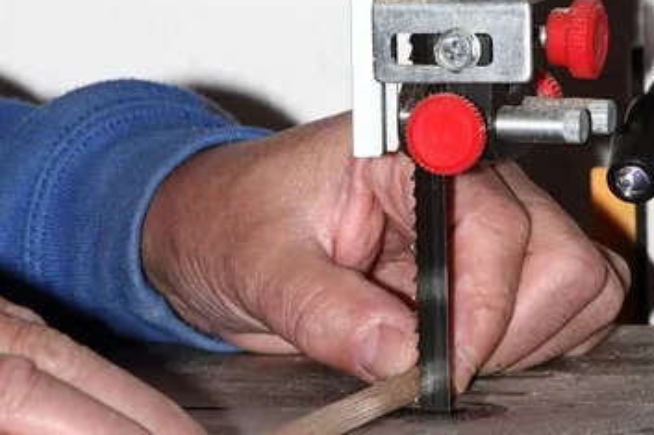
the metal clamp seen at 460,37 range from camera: 80 cm
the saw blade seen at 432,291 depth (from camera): 89 cm
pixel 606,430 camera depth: 87 cm
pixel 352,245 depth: 99 cm
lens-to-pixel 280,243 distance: 99 cm
